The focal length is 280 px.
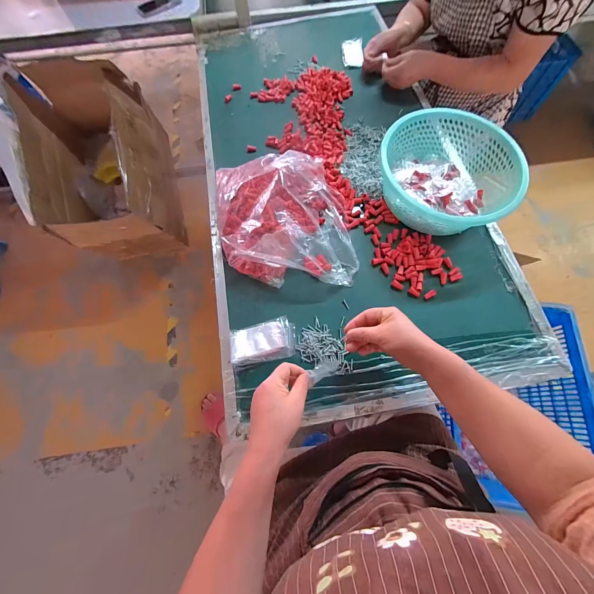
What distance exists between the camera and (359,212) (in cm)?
63.1

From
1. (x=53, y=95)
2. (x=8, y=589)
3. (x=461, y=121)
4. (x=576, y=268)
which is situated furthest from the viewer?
(x=576, y=268)

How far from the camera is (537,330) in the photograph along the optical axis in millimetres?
518

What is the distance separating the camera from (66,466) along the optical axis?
3.809 ft

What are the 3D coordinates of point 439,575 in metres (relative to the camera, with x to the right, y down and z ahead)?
(0.096, 0.186, 0.189)

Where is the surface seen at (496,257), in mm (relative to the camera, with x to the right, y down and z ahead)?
(408, -82, 579)

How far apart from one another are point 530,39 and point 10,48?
1659 millimetres

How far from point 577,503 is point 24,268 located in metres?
2.141

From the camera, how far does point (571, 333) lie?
3.081 ft

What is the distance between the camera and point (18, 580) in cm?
97.4

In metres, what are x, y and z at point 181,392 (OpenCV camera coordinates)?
(-0.500, 0.415, 1.229)

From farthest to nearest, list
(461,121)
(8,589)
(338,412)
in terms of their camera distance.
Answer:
(8,589) → (461,121) → (338,412)

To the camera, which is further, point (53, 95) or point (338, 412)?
point (53, 95)

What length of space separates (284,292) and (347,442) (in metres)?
0.315

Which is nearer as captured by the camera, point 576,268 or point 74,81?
point 74,81

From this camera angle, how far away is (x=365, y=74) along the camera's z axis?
2.651 feet

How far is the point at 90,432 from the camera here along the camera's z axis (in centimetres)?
126.1

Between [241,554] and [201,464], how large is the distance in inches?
39.02

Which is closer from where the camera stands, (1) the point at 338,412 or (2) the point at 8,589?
(1) the point at 338,412

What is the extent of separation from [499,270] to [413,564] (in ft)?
1.794

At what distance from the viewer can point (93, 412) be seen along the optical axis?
129.9 centimetres

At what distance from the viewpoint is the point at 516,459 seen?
31.3cm

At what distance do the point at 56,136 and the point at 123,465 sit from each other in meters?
1.429
